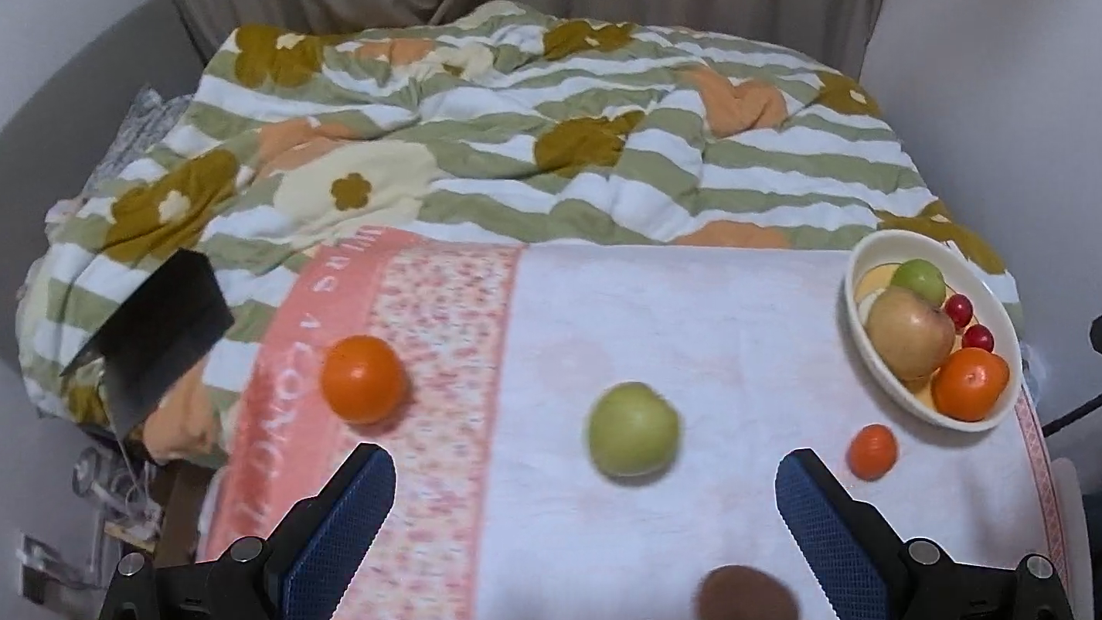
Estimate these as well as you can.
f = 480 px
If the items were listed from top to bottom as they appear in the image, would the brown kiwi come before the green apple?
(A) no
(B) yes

(A) no

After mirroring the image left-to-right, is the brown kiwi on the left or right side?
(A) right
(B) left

(B) left

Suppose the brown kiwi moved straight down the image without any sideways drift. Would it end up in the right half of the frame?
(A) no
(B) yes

(B) yes

